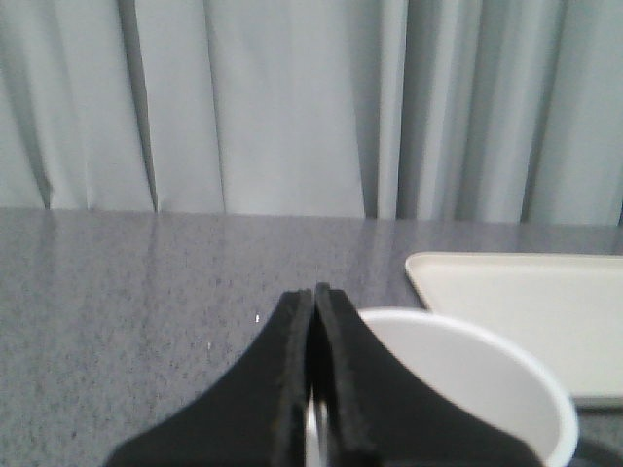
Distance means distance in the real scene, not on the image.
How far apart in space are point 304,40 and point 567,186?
0.395 meters

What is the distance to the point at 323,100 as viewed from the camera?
23.33 inches

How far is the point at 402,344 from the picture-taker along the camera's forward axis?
0.209 m

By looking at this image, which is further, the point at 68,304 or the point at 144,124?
the point at 144,124

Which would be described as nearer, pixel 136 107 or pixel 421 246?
pixel 421 246

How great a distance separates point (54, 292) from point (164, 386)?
0.171 metres

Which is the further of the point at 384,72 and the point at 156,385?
the point at 384,72

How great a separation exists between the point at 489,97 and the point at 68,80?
1.709 ft

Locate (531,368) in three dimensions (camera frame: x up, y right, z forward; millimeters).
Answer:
(-58, 81, 179)

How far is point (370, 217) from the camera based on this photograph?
25.53 inches

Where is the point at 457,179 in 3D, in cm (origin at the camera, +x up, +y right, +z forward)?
(4.5, 19.9, 65.7)

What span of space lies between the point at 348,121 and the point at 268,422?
0.559m

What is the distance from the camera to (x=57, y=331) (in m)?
0.342

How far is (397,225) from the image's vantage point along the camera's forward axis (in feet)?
2.029

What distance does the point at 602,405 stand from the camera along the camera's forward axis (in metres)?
0.282

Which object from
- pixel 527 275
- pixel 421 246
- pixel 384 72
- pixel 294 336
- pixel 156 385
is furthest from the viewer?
pixel 384 72

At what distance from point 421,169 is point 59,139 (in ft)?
1.504

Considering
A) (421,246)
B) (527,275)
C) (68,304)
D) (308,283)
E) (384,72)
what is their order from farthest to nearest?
(384,72) → (421,246) → (527,275) → (308,283) → (68,304)

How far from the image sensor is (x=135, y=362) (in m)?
0.310

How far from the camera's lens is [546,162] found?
0.644m

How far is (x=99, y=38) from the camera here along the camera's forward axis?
55.3 cm

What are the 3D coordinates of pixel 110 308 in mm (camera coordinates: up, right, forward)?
(-76, -158, 376)

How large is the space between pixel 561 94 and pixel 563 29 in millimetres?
80
